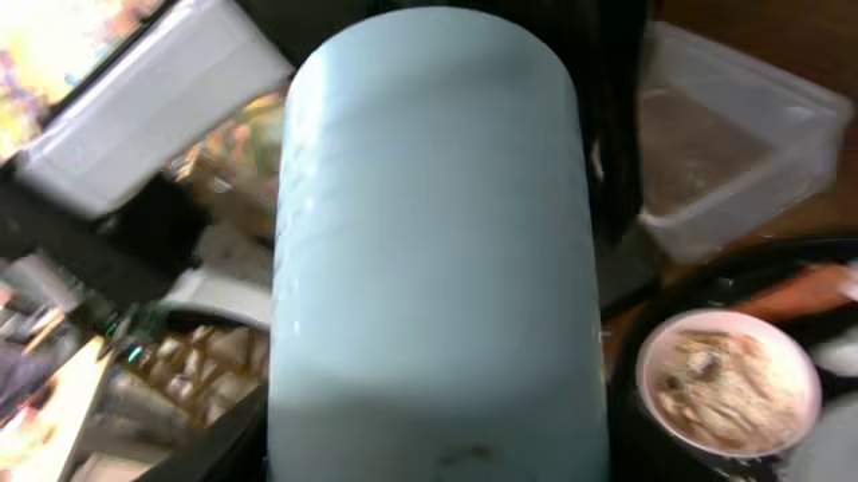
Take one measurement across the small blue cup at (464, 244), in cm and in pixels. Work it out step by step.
Physical size ≈ 6.6 cm
Endpoints: (276, 244), (593, 244)
Apparent size = 593 − 276 = 317 px
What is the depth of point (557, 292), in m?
0.077
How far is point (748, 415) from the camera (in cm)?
34.9
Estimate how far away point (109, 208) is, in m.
0.280
